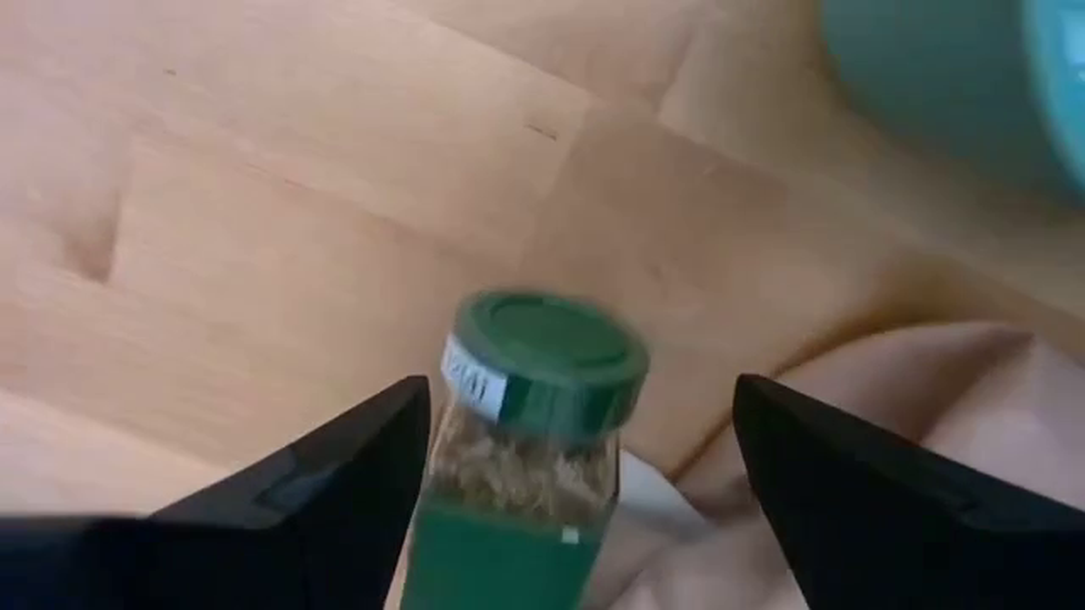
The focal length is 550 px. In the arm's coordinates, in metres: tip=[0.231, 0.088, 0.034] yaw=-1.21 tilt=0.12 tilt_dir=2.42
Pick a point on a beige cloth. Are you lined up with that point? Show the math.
Beige cloth: at (967, 387)
Where the gripper would land: (592, 397)
Error right in the picture ≈ 0.085 m
Error up in the picture ≈ -0.006 m
Picture right, in the arm's axes = (cos(yaw), sin(yaw)) = (cos(-1.21), sin(-1.21)) = (0.353, -0.936)
Picture up, in the arm's axes = (-sin(yaw), cos(yaw)) = (0.936, 0.353)
Move = error right * picture right + error up * picture up = 0.085 * (0.353, -0.936) + (-0.006) * (0.936, 0.353) = (0.024, -0.082) m
Goal = tip + move = (0.231, 0.088) + (0.024, -0.082) = (0.255, 0.006) m
Distance to move = sqrt(0.024^2 + (-0.082)^2) = 0.085 m
Lined up (within 0.02 m)? 0.085 >= 0.02, so no
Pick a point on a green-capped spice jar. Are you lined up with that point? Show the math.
Green-capped spice jar: at (545, 365)
Where the gripper would land: (592, 397)
Error right in the picture ≈ -0.009 m
Error up in the picture ≈ 0.007 m
Picture right, in the arm's axes = (cos(yaw), sin(yaw)) = (cos(-1.21), sin(-1.21)) = (0.353, -0.936)
Picture up, in the arm's axes = (-sin(yaw), cos(yaw)) = (0.936, 0.353)
Move = error right * picture right + error up * picture up = -0.009 * (0.353, -0.936) + 0.007 * (0.936, 0.353) = (0.003, 0.011) m
Goal = tip + move = (0.231, 0.088) + (0.003, 0.011) = (0.234, 0.099) m
Distance to move = sqrt(0.003^2 + 0.011^2) = 0.011 m
Lined up (within 0.02 m)? 0.011 < 0.02, so yes
